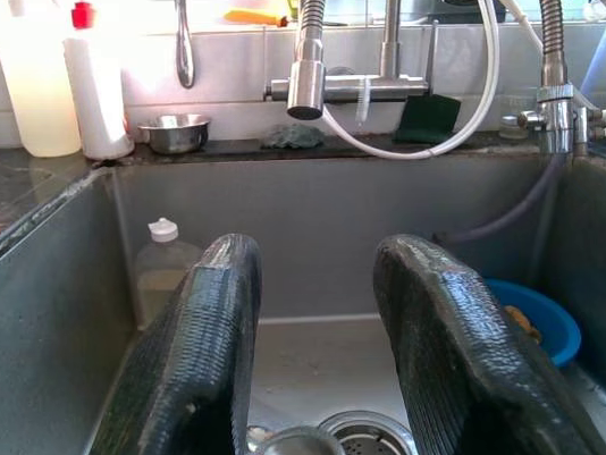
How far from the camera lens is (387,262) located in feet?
0.310

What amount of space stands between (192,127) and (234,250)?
0.442m

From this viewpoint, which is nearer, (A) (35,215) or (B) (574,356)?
(A) (35,215)

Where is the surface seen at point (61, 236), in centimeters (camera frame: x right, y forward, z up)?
(-20.8, 37.7, -0.8)

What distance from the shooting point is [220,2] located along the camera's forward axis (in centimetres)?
55.2

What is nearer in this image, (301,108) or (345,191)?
(301,108)

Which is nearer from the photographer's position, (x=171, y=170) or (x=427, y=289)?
(x=427, y=289)

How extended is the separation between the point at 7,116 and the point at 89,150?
0.133m

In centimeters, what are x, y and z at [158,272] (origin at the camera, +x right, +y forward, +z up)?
(-16.1, 49.4, -5.0)

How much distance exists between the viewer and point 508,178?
20.98 inches

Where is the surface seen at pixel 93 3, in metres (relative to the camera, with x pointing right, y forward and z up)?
(-0.227, 0.468, 0.242)

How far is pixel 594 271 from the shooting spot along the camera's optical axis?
18.92 inches

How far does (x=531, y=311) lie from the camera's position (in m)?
0.538

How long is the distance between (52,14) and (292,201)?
327 mm

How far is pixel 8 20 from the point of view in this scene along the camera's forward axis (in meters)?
0.461

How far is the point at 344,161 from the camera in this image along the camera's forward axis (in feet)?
1.685

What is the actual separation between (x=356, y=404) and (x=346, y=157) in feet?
0.885

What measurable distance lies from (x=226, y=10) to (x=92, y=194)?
287mm

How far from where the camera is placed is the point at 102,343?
0.447 metres

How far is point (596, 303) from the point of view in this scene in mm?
480

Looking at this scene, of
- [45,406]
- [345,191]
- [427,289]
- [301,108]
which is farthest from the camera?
[345,191]

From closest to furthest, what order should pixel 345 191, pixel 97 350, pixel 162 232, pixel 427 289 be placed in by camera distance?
pixel 427 289 < pixel 97 350 < pixel 162 232 < pixel 345 191

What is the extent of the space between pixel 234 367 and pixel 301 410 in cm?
44.7
